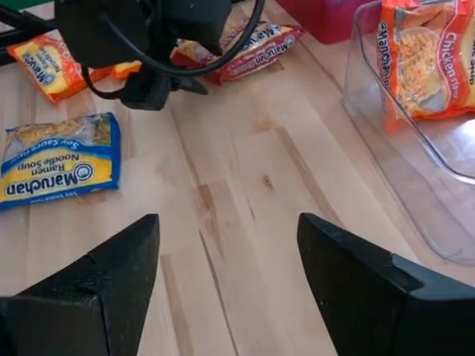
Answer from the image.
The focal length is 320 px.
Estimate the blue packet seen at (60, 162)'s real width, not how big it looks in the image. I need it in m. 0.134 m
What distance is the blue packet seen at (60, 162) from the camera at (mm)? 348 mm
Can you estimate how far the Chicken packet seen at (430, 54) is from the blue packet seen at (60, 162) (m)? 0.404 m
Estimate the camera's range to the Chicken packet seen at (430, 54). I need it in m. 0.328 m
